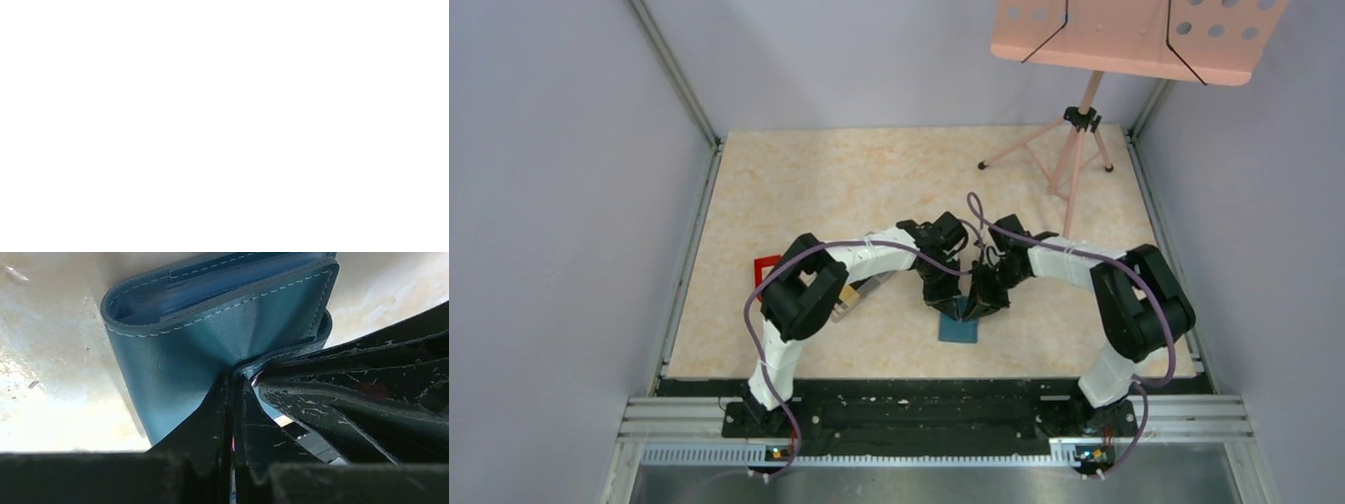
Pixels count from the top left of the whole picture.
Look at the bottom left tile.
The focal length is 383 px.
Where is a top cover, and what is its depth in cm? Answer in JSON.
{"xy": [205, 339], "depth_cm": 11.6}
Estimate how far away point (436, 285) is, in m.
0.202
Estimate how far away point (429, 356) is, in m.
0.099
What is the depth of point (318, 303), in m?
0.131
